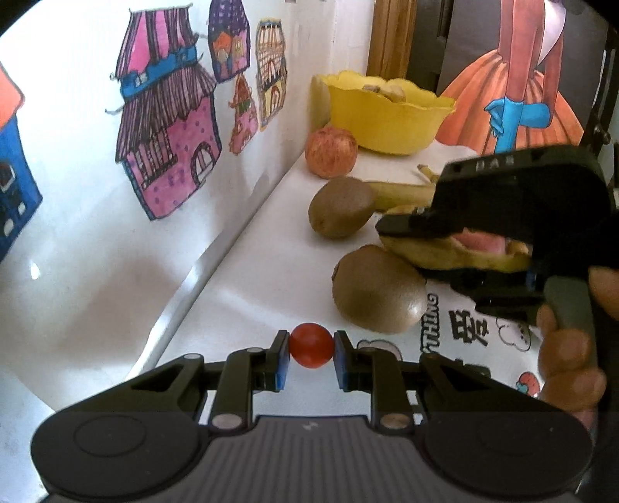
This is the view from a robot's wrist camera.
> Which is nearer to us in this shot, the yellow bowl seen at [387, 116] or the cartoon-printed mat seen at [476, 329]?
the cartoon-printed mat
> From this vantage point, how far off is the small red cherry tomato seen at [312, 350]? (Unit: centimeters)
13.3 centimeters
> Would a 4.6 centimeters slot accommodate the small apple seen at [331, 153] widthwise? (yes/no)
no
